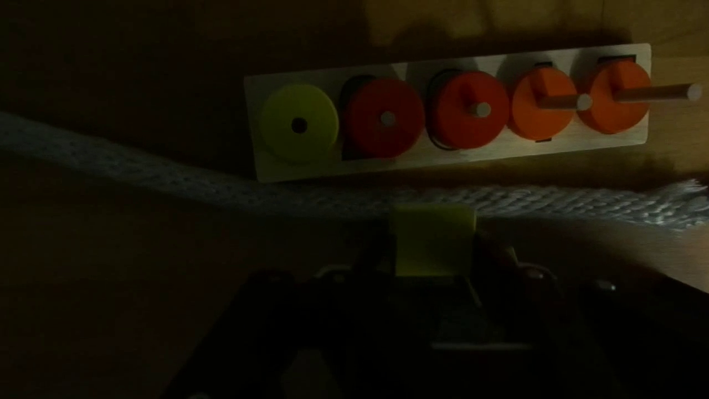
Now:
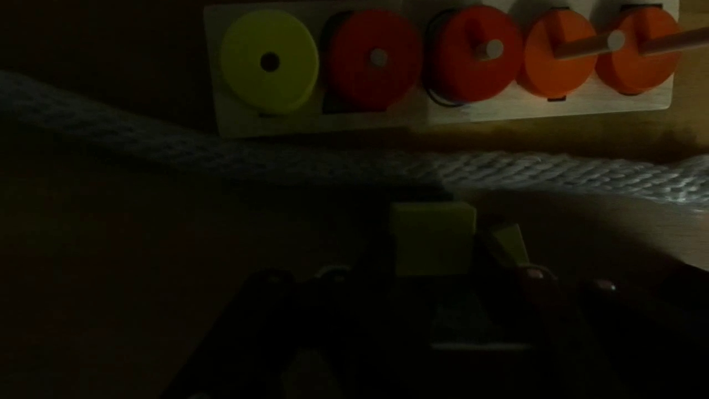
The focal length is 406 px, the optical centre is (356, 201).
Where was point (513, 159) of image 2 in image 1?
[506, 193]
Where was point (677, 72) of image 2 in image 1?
[652, 110]
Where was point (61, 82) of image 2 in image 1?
[130, 141]
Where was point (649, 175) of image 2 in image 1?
[628, 203]
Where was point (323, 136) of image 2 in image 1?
[343, 176]
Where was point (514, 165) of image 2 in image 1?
[507, 197]
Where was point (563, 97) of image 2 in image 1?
[549, 139]
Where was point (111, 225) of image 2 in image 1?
[170, 255]
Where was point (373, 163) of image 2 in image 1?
[385, 199]
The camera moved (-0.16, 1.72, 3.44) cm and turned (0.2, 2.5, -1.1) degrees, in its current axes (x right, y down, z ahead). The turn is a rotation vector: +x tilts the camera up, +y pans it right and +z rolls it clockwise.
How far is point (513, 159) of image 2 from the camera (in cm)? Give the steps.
Match in image 1: (506, 193)
Lens distortion: small
With the camera's turn undone = (506, 193) rotated by (-0.2, -2.5, 1.1) degrees = (486, 197)
Shift in y = 197 - 159 = 38 px
Pixels from centre = 197 - 201 = -4 px
Depth = (focal length * move down - pixels from centre * move ahead) / shift = (406 * 1.72 - (-4) * 3.44) / 38 = (698.32 - (-13.76)) / 38 = 712.08 / 38 = 18.7 cm
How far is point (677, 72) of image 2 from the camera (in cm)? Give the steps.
Match in image 1: (652, 110)
Lens distortion: small
With the camera's turn undone = (652, 110) rotated by (-0.2, -2.5, 1.1) degrees = (627, 120)
Shift in x = 627 - 677 = -50 px
Pixels from centre = 627 - 356 = 271 px
Depth = (focal length * move right - pixels from centre * move ahead) / shift = (406 * (-0.16) - 271 * 3.44) / (-50) = (-64.96 - 932.24) / (-50) = -997.2 / (-50) = 19.9 cm
